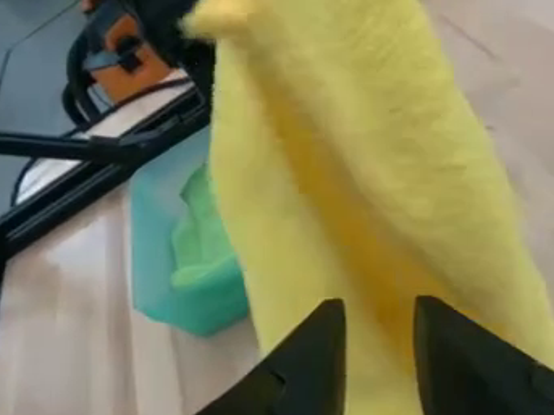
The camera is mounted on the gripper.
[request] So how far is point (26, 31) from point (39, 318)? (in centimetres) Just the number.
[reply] 452.2
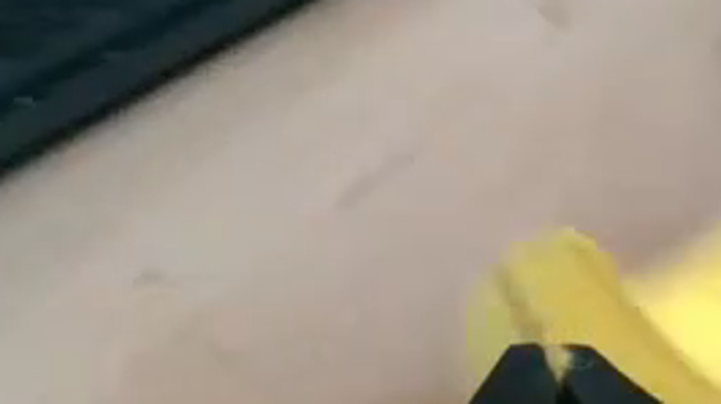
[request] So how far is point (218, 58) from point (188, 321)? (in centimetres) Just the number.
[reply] 9.4
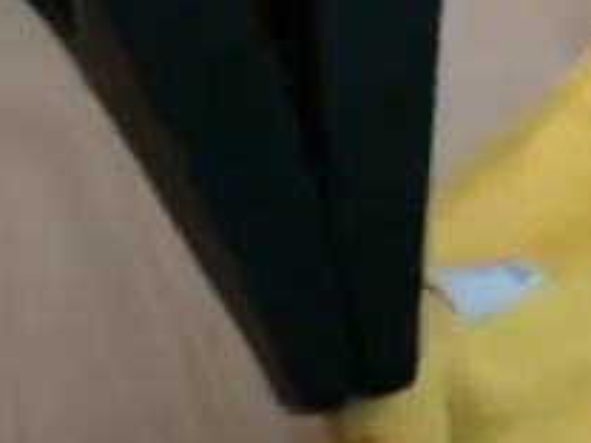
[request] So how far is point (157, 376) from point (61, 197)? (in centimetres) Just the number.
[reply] 5.1
